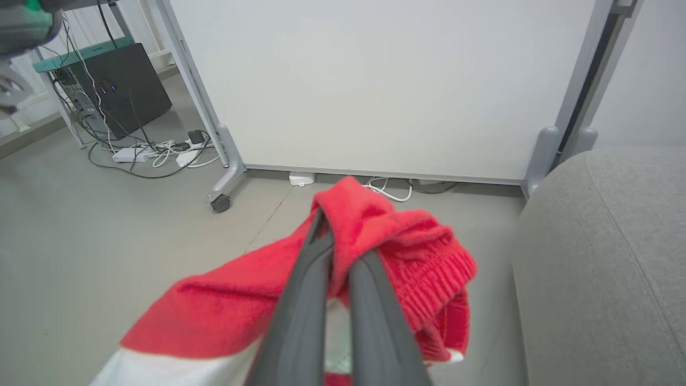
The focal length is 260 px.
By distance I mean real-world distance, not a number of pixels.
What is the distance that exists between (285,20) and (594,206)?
2.266 feet

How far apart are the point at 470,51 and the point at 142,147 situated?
1.572m

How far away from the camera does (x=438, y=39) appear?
558 mm

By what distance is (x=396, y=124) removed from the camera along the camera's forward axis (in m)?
0.708

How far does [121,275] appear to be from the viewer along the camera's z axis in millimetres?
737

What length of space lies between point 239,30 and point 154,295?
72.4 cm

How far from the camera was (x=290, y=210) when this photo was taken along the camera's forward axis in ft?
2.815

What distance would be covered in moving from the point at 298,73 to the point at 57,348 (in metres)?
0.907

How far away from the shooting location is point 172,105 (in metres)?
2.039

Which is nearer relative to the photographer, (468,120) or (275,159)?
(468,120)

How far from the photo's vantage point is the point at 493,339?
490 mm

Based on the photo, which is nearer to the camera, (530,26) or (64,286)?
(530,26)

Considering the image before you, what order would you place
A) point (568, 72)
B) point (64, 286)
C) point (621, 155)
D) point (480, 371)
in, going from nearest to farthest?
point (621, 155), point (480, 371), point (568, 72), point (64, 286)

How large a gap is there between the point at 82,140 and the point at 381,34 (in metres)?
2.001

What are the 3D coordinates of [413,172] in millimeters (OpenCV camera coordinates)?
(220, -55, 793)

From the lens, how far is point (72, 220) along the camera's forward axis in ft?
3.225

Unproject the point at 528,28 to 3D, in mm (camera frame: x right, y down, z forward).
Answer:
(373, -323, 498)

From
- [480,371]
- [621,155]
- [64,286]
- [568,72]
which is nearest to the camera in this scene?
[621,155]

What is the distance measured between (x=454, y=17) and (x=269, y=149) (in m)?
0.645

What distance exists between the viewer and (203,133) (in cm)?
135.7

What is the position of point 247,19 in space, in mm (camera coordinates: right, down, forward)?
(-234, -429, 642)

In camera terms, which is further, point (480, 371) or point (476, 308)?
point (476, 308)

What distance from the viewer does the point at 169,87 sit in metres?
2.534
